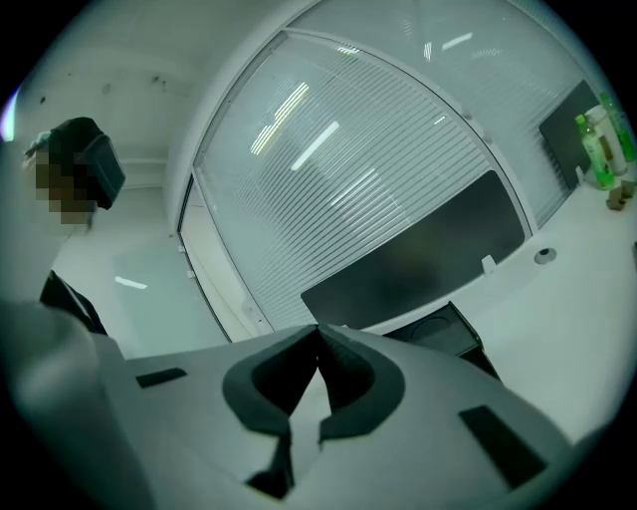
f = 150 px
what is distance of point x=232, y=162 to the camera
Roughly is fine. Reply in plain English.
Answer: The distance from the camera to point x=232, y=162 is 736 mm.
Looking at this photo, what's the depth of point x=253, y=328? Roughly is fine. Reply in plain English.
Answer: Looking through the camera, point x=253, y=328 is about 1812 mm away.
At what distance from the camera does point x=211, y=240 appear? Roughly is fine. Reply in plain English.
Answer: From the viewpoint of this photo, point x=211, y=240 is 1963 mm away.
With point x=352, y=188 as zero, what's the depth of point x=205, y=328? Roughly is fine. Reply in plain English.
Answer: Subtracting the depth of point x=352, y=188 from that of point x=205, y=328 gives 748 mm.
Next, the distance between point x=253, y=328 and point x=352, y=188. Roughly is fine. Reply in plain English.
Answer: Measured in 3D, the distance from point x=253, y=328 to point x=352, y=188 is 2067 mm.
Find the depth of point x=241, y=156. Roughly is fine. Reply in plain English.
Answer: From the lens, point x=241, y=156 is about 692 mm away.
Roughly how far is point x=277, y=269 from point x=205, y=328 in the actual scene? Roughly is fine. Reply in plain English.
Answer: As the crow flies, point x=277, y=269 to point x=205, y=328 is 1276 mm.
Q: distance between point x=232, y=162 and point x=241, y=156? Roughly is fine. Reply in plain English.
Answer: The distance of point x=232, y=162 from point x=241, y=156 is about 92 mm.
